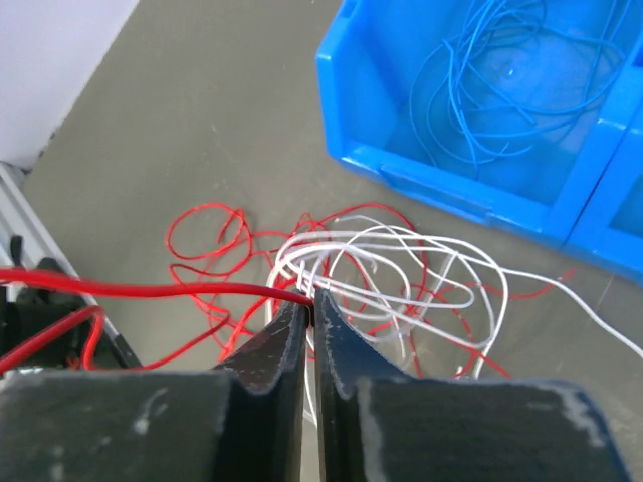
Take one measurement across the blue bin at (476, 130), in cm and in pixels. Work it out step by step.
Actual size ≈ 15.6 cm
Edge pixels: (325, 123), (630, 123)
Size in the image = 630 - 325 = 305 px
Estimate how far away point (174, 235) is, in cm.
38.4
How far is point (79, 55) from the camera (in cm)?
53.5
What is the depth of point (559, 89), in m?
0.265
